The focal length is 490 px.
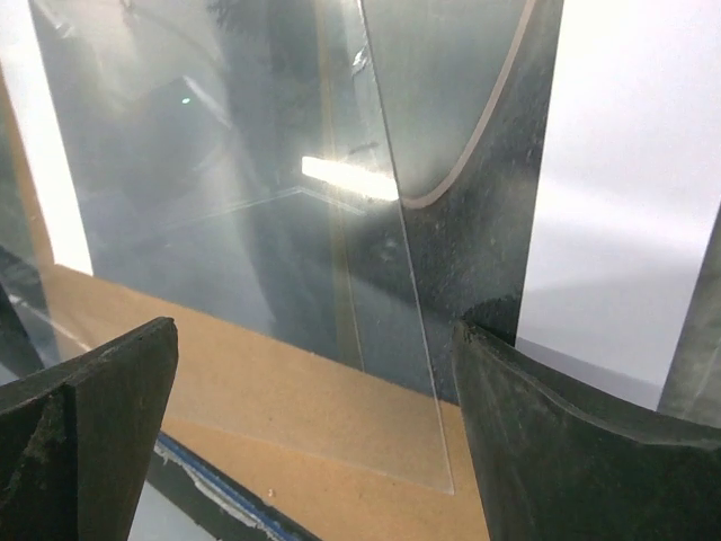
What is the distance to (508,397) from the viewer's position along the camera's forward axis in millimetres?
103

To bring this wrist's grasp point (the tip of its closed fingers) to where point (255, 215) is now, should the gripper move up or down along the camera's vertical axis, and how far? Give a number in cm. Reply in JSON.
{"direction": "up", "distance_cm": 3.9}

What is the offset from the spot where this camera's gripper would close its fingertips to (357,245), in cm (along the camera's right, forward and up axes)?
(1.4, 1.5, 2.6)

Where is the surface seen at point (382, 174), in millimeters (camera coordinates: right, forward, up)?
(6, 149, 29)

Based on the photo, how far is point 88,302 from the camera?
0.918 ft

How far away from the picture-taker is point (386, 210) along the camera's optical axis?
15.3cm

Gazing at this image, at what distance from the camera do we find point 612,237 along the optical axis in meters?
0.123

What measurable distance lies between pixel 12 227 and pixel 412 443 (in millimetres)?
298

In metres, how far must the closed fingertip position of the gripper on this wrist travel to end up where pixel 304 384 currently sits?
0.064

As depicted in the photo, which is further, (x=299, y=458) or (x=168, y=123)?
(x=299, y=458)

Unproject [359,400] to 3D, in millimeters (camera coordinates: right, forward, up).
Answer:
(-1, 190, -50)

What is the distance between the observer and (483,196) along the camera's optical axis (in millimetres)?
136

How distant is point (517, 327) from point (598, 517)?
3.09 inches

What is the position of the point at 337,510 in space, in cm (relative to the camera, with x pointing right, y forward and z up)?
(-1.1, 22.5, -11.0)

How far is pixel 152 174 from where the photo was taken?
0.206m

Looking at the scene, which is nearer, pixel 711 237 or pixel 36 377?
pixel 36 377

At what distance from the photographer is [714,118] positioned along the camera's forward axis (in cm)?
10.5

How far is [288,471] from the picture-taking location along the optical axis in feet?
0.769

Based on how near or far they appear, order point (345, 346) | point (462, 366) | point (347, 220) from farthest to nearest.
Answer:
point (345, 346) > point (347, 220) > point (462, 366)

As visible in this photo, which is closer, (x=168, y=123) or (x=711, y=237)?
(x=711, y=237)

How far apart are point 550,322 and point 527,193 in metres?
0.037

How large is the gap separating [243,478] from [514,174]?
0.214 meters

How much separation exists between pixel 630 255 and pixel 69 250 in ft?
0.902

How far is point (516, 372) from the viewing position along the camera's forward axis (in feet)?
0.332

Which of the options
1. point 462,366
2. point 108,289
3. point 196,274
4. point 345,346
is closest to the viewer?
point 462,366

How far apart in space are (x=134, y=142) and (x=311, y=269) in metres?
0.100

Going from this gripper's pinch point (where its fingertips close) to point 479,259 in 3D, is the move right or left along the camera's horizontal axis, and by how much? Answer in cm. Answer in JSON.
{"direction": "right", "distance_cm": 4.9}
